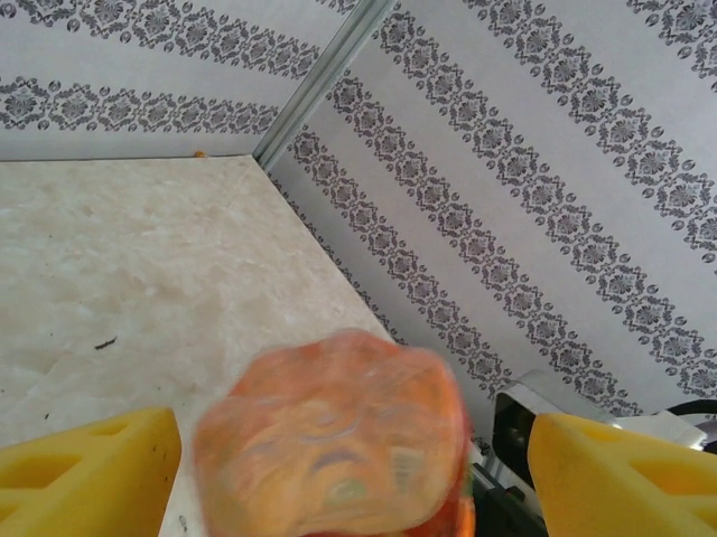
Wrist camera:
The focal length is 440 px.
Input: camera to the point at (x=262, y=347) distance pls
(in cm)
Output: 59.1 cm
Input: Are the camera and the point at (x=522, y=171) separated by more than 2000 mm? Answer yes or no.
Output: no
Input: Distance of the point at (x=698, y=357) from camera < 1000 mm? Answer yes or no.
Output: yes
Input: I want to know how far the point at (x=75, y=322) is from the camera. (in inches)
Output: 17.7 in
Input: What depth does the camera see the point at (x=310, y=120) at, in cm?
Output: 84.6 cm
